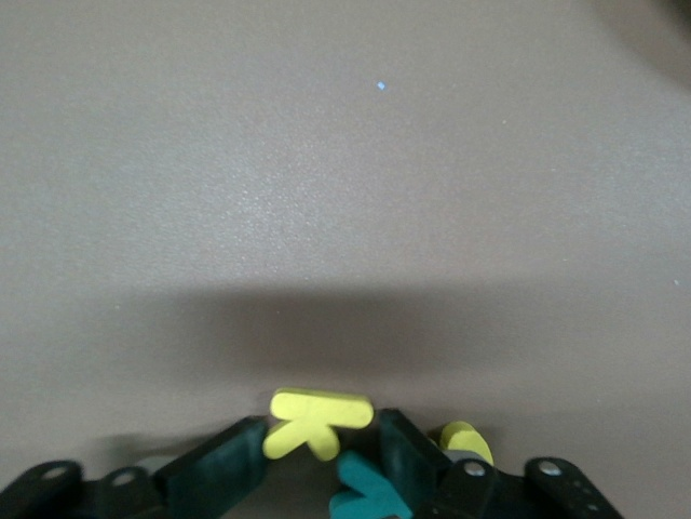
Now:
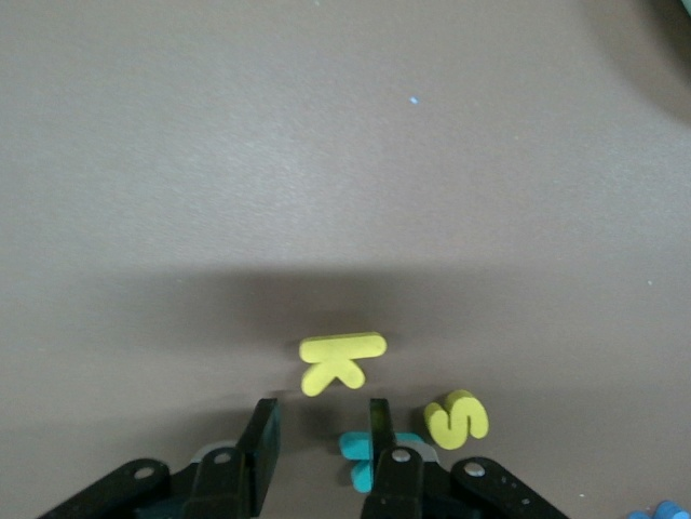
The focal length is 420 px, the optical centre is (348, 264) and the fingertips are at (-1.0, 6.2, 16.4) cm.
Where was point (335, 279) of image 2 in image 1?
[300, 298]
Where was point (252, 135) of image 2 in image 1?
[195, 135]
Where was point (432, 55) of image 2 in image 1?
[400, 34]
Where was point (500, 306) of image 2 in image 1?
[499, 319]
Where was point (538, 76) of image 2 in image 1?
[525, 50]
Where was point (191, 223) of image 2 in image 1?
[128, 239]
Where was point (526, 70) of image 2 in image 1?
[511, 45]
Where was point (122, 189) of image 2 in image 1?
[47, 204]
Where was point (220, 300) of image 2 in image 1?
[165, 327]
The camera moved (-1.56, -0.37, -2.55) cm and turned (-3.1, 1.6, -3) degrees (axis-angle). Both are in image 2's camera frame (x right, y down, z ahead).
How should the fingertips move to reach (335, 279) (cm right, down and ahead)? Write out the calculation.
In image 1: (300, 298)
Lens distortion: small
With the camera's turn undone = (300, 298) rotated by (3.1, -1.6, 3) degrees = (287, 272)
Parallax in x = 287 - 335 = -48 px
Pixels from centre = 287 - 348 = -61 px
Depth = (focal length * move right - pixels from centre * move ahead) / parallax = (420 * (-1.56) - (-61) * (-2.55)) / (-48) = (-655.2 - 155.55) / (-48) = -810.75 / (-48) = 16.9 cm
Right of the camera = (x - centre x) * depth / focal length = (335 - 348) * 16.9 / 420 = -0.5 cm
Down from the camera = (y - centre y) * depth / focal length = (279 - 264) * 16.9 / 420 = 0.6 cm
Offset = (right, down, depth) - fingertips = (-0.5, 0.6, 16.9) - (-1.0, 6.2, 16.4) = (0.5, -5.6, 0.5) cm
Between the fingers? no
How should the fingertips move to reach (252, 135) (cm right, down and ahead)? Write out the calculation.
In image 1: (195, 135)
Lens distortion: small
With the camera's turn undone = (195, 135) rotated by (3.1, -1.6, 3) degrees = (186, 100)
Parallax in x = 186 - 252 = -66 px
Pixels from centre = 186 - 348 = -162 px
Depth = (focal length * move right - pixels from centre * move ahead) / parallax = (420 * (-1.56) - (-162) * (-2.55)) / (-66) = (-655.2 - 413.1) / (-66) = -1068.3 / (-66) = 16.2 cm
Right of the camera = (x - centre x) * depth / focal length = (252 - 348) * 16.2 / 420 = -3.7 cm
Down from the camera = (y - centre y) * depth / focal length = (135 - 264) * 16.2 / 420 = -5.0 cm
Offset = (right, down, depth) - fingertips = (-3.7, -5.0, 16.2) - (-1.0, 6.2, 16.4) = (-2.7, -11.2, -0.2) cm
Between the fingers? no
